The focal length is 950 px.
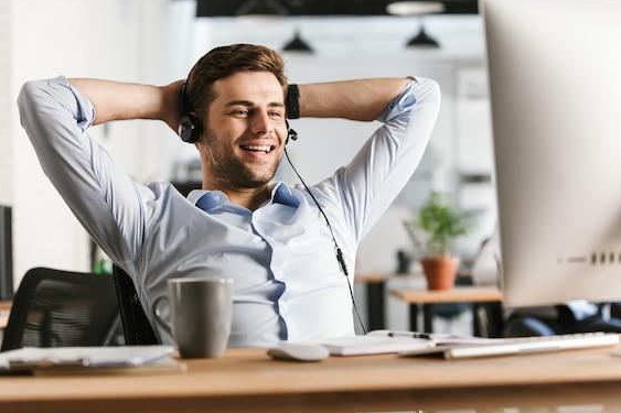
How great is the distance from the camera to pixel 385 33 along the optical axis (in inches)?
437

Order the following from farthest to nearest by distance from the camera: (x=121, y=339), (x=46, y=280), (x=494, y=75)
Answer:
1. (x=121, y=339)
2. (x=46, y=280)
3. (x=494, y=75)

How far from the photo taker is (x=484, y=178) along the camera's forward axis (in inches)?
421

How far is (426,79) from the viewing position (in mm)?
2174

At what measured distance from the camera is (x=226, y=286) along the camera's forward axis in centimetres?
124

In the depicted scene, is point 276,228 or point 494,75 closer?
point 494,75

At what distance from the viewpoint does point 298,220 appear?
6.16 feet

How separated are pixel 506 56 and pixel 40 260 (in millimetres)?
4029

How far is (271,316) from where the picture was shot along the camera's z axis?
5.64 ft

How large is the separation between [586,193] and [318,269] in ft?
2.36

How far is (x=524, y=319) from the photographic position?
162 inches

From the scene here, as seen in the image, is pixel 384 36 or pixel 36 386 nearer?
pixel 36 386

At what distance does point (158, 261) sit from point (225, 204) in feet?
0.67

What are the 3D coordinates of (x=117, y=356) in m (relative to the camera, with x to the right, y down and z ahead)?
(-0.22, 0.17, 1.09)

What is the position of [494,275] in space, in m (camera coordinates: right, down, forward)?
(0.85, 0.32, 4.37)

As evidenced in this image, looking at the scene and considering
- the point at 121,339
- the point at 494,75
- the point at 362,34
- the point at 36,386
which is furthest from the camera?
the point at 362,34

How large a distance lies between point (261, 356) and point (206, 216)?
602 mm

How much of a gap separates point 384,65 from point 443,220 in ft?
22.7

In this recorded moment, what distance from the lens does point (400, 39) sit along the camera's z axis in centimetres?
1132

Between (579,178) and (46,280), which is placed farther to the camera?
(46,280)

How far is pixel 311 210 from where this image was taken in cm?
193

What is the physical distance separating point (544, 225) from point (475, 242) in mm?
9510

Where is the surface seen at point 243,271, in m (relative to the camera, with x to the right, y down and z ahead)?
(-0.12, 0.12, 1.76)
